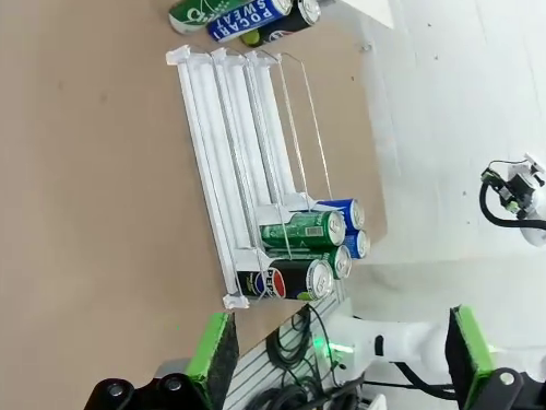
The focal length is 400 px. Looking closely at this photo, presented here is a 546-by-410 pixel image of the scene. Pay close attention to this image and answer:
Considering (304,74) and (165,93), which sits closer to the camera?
(165,93)

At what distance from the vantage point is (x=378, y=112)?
1957mm

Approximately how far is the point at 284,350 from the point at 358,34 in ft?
5.463

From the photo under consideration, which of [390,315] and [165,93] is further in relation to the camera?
[390,315]

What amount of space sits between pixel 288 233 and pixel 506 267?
5.126ft

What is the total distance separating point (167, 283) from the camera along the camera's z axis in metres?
0.493

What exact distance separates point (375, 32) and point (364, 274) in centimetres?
132.7

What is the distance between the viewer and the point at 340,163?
89.9 centimetres

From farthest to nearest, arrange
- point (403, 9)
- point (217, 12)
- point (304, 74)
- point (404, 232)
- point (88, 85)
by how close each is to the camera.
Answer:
point (404, 232)
point (403, 9)
point (304, 74)
point (217, 12)
point (88, 85)

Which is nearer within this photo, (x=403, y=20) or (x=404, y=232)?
(x=403, y=20)

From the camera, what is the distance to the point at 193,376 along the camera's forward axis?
107mm

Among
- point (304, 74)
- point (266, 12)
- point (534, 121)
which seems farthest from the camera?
point (534, 121)

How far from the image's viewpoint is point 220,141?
0.579 metres

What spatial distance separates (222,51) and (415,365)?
2.767 feet

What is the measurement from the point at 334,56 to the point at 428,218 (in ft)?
4.079

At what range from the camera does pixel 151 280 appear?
474 mm

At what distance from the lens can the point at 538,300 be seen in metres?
1.574

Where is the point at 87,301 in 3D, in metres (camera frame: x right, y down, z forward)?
(-0.206, 0.108, 0.401)

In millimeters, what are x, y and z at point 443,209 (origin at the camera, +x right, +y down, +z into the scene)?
(850, 25, 1849)

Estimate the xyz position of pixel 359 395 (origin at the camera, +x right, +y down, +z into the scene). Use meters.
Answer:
(0.277, 0.615, 1.158)

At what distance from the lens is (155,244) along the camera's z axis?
19.03 inches

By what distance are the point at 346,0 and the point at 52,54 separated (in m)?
0.953

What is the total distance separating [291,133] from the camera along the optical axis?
0.746 metres
